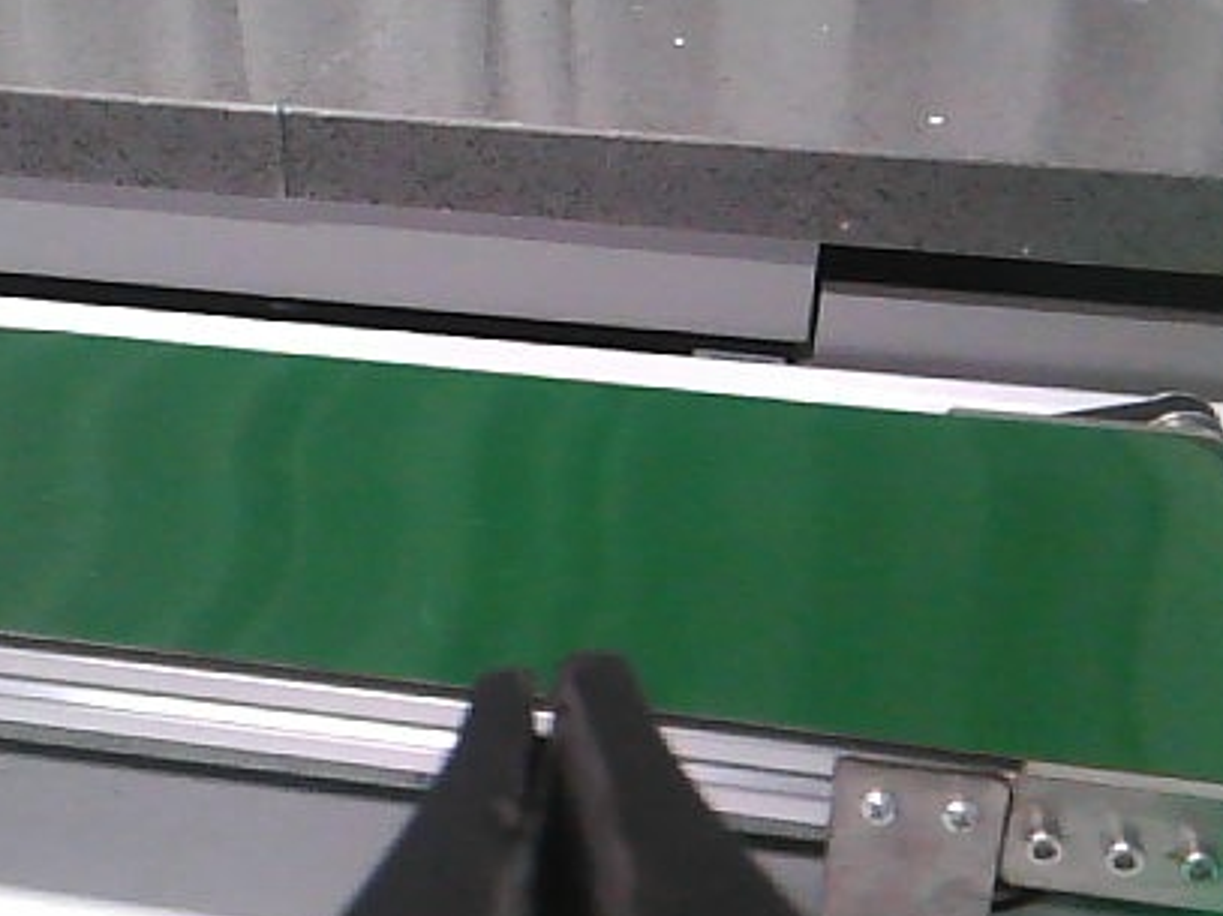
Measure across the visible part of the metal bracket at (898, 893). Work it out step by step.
Physical span ~ 3.2 cm
Opposite edges: (825, 882), (989, 908)
Span in the image = sqrt((989 - 825)**2 + (908 - 882)**2) = 166 px
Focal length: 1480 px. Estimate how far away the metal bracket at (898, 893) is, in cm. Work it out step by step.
Depth = focal length * physical span / span in the image = 1480 * 3.2 / 166 = 28.5 cm
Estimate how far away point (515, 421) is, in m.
0.412
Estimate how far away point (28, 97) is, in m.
0.611
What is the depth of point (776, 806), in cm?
30.3
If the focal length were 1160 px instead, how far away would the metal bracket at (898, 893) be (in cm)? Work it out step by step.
Depth = focal length * physical span / span in the image = 1160 * 3.2 / 166 = 22.4 cm
